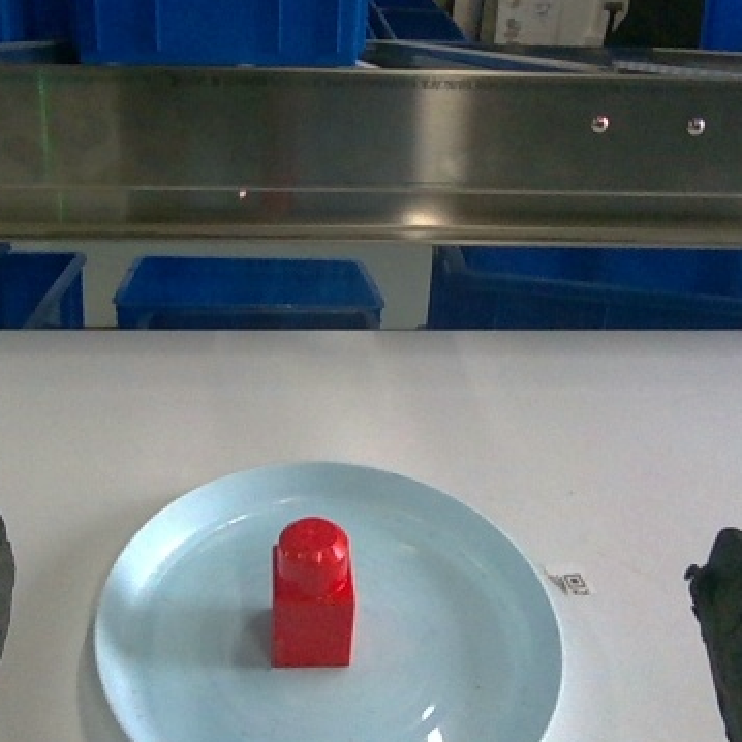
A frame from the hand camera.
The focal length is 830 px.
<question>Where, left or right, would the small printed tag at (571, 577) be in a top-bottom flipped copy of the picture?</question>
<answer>Right</answer>
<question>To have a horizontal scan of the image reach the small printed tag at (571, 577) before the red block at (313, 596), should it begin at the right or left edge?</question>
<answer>Right</answer>
